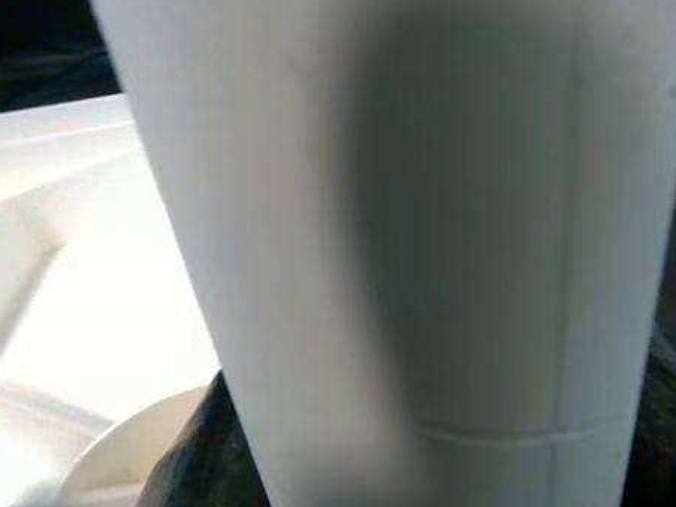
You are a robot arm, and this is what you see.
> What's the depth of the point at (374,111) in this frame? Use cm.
4.7
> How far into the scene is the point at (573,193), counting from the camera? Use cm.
4.9
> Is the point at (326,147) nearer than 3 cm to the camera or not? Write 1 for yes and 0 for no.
0
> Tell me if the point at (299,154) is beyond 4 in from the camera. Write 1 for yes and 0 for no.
0
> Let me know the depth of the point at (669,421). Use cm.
5.9
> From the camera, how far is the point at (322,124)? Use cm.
4.8
